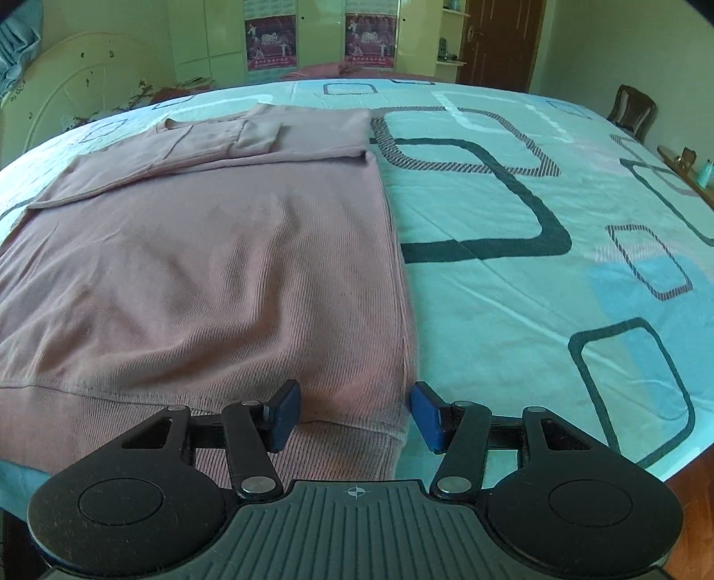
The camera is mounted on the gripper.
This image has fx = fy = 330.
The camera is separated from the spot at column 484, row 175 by 341 millimeters.
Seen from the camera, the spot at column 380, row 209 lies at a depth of 262 millimeters.
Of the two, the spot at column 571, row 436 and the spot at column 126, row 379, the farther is the spot at column 126, row 379.
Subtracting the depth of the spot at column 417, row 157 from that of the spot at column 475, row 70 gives 2072 millimeters.
